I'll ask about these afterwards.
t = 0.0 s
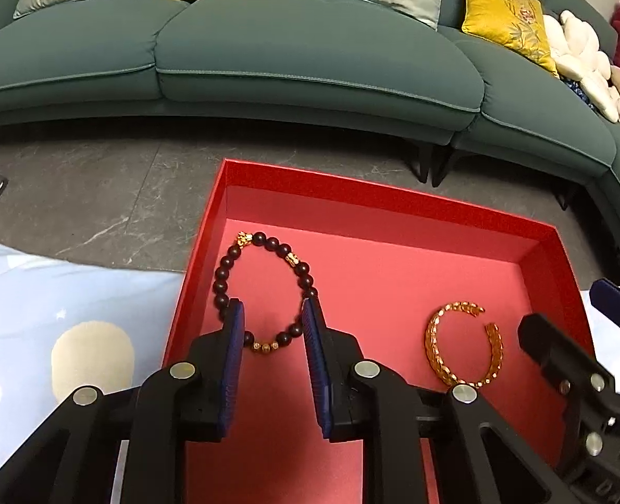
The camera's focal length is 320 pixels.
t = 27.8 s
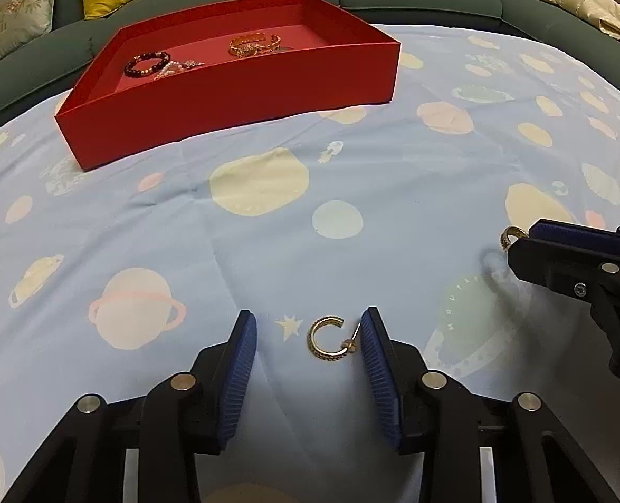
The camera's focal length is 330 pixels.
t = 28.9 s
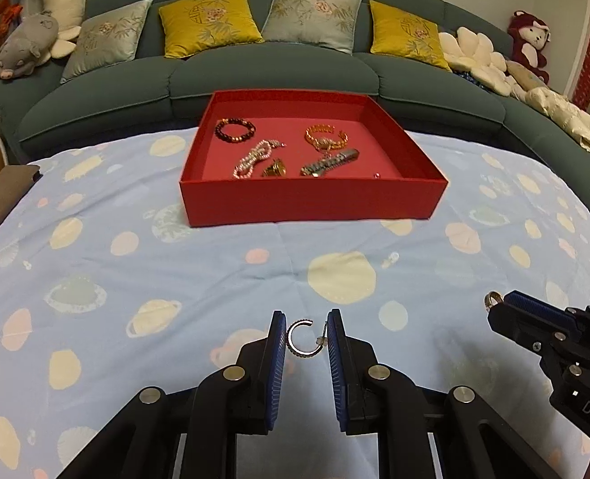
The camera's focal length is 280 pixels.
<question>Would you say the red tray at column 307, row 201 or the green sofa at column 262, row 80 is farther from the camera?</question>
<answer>green sofa</answer>
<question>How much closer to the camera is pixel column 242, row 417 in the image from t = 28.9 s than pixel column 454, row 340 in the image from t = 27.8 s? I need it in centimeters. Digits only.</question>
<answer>6</answer>
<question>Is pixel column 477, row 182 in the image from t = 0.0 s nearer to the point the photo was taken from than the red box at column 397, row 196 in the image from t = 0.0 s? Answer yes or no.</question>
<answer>no</answer>
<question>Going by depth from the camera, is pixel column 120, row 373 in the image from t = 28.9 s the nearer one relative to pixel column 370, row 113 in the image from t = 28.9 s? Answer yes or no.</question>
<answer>yes</answer>
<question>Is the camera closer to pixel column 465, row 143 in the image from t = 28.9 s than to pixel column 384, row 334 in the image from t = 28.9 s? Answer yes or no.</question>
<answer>no</answer>
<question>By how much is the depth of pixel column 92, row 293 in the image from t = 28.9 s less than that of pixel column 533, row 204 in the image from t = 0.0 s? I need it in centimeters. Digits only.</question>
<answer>77</answer>
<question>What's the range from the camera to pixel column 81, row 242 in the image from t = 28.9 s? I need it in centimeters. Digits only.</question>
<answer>21</answer>
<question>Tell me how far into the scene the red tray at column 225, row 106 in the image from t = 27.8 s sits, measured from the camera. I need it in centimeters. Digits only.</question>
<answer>19</answer>
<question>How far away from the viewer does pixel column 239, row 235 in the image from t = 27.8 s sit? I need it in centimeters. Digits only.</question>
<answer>15</answer>
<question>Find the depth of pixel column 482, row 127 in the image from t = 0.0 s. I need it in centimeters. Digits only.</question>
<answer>65</answer>
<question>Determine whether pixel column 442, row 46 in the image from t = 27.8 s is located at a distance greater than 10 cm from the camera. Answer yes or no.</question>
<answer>yes</answer>
